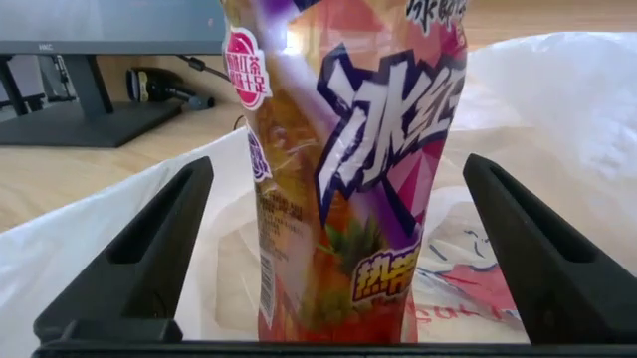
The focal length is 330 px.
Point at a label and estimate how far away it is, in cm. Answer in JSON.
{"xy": [249, 76], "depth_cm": 6.7}
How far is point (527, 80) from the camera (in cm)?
16.4
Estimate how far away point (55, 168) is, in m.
0.35
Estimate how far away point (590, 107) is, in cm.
14.0
